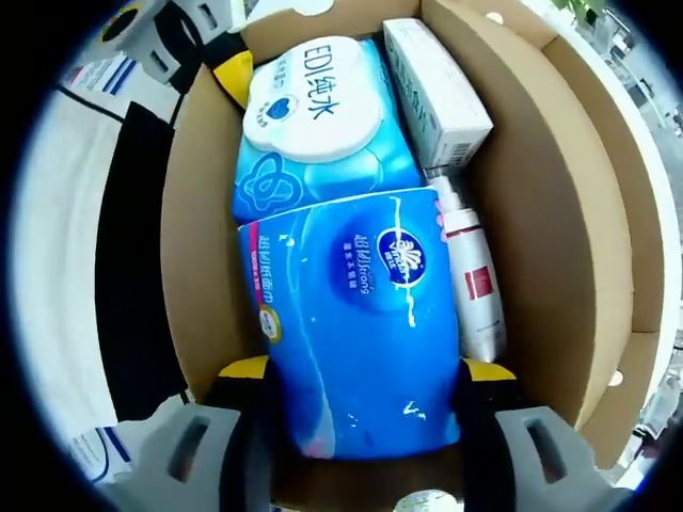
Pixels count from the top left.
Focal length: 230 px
[request] How far off is the point at [449, 301] from whoever took this picture? Tell me briefly.
[reply] Close to 87 mm.
[request] What's the z-distance of the EDI wet-wipe pack at [315, 101] from the camera? Tell me briefly.
[reply] Close to 90 mm.
[request] What's the depth to the soft blue tissue pack at [359, 320]? Tell me briefly.
[reply] Roughly 83 mm from the viewpoint.
[request] depth of the red label at [478, 275]
Tell me briefly.
[reply] Roughly 109 mm.
[request] Which of these two is further from the camera: the point at [438, 82], the point at [511, 308]? Tell me briefly.
[reply] The point at [511, 308].
[request] From this vantage point, how far off is the point at [353, 302]? Tell me briefly.
[reply] 84 mm, roughly.
[request] What's the length of the vector from the EDI wet-wipe pack at [315, 101] to the red label at [478, 275]? Tell me briefly.
[reply] Looks like 124 mm.
